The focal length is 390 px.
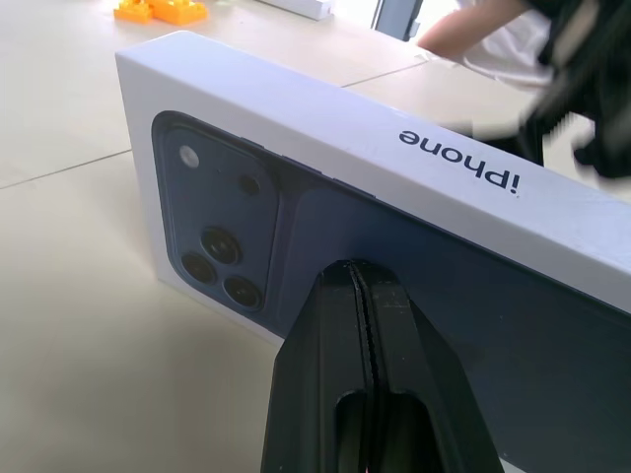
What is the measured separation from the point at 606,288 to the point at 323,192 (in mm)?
62

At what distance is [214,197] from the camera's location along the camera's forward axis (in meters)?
0.110

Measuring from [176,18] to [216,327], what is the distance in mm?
370

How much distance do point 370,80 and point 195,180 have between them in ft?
1.208

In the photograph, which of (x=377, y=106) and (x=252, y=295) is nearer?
(x=377, y=106)

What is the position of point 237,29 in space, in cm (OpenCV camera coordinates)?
(-8.9, -24.2, 44.1)

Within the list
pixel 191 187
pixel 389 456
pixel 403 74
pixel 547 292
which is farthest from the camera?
pixel 403 74

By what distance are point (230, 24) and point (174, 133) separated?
0.415m

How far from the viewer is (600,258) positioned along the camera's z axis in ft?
0.239

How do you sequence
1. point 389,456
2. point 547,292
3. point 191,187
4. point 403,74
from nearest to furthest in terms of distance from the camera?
point 389,456, point 547,292, point 191,187, point 403,74

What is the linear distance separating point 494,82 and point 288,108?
610 mm

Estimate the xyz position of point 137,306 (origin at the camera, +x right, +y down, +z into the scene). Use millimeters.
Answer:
(-68, 26, 149)

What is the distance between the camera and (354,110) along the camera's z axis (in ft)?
0.300

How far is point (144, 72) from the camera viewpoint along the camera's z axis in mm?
95

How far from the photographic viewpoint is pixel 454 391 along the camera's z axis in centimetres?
6.1

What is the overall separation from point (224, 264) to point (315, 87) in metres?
0.063

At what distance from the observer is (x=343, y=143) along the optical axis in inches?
3.33

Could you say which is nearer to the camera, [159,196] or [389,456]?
[389,456]

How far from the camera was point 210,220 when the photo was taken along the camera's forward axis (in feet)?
0.381

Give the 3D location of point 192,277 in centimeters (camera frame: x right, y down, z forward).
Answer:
(-4.5, 1.4, 14.2)

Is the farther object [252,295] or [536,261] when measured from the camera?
[252,295]

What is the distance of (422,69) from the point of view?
52.0 centimetres

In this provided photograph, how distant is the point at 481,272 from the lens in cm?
8.6
